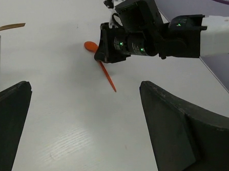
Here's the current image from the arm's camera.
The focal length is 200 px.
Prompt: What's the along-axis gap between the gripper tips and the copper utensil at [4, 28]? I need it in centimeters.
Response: Close to 16.7cm.

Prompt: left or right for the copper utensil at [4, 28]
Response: The answer is left.

